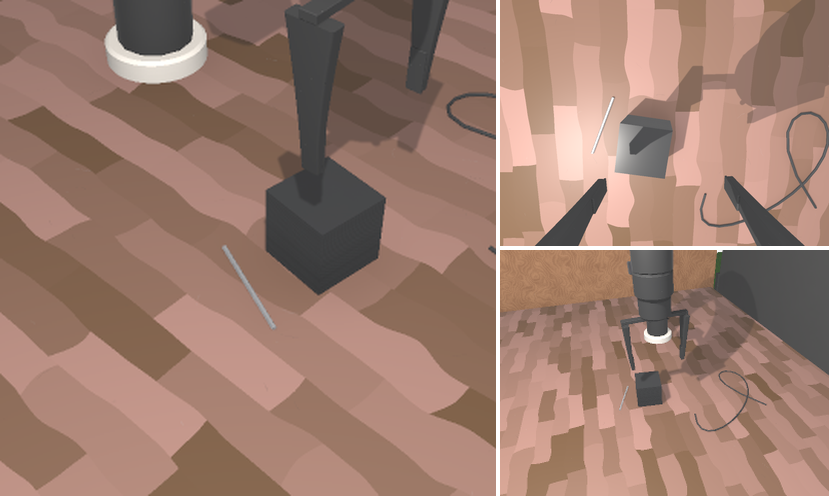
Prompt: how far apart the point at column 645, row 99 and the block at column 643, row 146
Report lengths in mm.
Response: Roughly 71 mm.

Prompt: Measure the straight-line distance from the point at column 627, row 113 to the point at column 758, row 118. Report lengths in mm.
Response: Roughly 171 mm.

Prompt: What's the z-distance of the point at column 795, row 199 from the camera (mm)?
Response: Roughly 289 mm.

